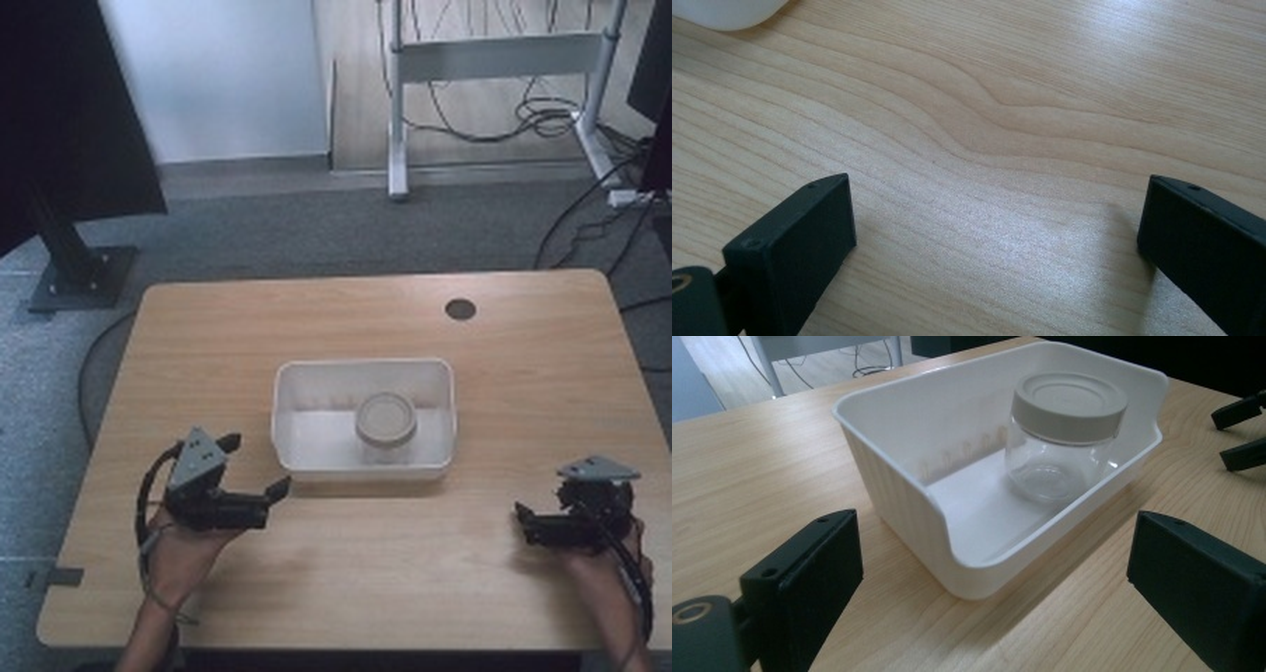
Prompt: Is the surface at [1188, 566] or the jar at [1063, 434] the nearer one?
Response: The surface at [1188, 566].

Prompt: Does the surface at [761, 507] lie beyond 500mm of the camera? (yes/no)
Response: No.

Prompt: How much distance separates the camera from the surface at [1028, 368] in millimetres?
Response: 301mm.

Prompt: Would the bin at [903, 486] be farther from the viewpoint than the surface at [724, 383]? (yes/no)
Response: No.

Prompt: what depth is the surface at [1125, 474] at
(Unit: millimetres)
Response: 230mm.

